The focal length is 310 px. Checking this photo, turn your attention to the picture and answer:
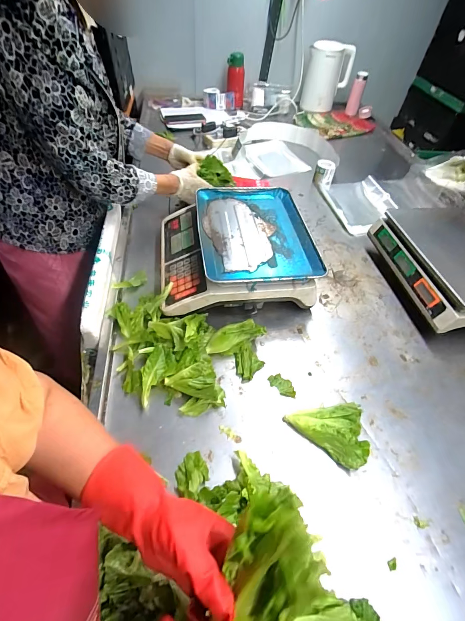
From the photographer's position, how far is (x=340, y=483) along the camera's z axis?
464 mm

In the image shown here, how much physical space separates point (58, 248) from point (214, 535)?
0.707 metres

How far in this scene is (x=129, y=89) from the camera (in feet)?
4.423

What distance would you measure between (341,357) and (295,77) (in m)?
1.410

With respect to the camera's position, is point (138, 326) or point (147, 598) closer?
point (147, 598)

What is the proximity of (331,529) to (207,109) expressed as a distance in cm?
164.6

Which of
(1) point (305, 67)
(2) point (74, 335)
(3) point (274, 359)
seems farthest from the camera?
(1) point (305, 67)

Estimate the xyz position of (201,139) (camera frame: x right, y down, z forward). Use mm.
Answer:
(-124, -683, 1220)

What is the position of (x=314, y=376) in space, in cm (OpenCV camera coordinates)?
(15.3, 12.4, 57.0)

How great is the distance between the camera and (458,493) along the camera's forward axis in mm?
458

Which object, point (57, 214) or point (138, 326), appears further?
point (57, 214)

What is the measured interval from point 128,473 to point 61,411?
0.110 meters

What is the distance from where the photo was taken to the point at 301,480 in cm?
46.6

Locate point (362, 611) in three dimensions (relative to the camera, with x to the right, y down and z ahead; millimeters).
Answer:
(148, 342, 348)

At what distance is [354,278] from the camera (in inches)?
29.52

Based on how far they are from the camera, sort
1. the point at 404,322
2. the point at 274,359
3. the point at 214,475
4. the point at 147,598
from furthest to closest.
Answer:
the point at 404,322, the point at 274,359, the point at 214,475, the point at 147,598

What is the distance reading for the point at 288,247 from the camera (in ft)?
2.142

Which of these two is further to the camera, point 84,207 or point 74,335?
point 74,335

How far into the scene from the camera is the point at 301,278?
58.5 cm

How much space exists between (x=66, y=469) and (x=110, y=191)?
0.536 meters

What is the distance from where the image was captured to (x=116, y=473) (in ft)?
1.028

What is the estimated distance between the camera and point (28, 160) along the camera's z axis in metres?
0.608

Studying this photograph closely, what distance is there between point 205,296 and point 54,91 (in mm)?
419
